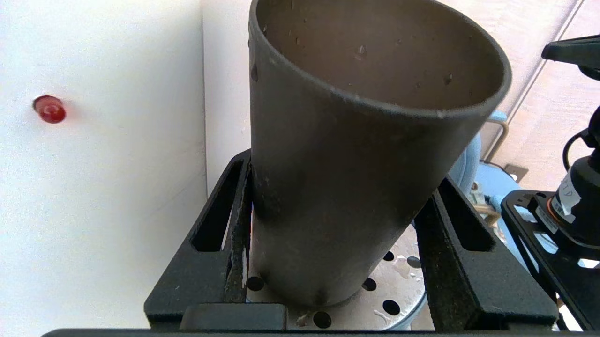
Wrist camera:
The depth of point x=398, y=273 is sixteen centimetres.
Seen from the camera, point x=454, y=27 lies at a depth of seven centimetres.
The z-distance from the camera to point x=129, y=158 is ten centimetres.
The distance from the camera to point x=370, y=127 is four centimetres.
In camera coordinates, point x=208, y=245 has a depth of seven centimetres.
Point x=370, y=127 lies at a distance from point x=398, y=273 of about fourteen centimetres.
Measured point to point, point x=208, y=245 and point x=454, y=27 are eight centimetres apart.
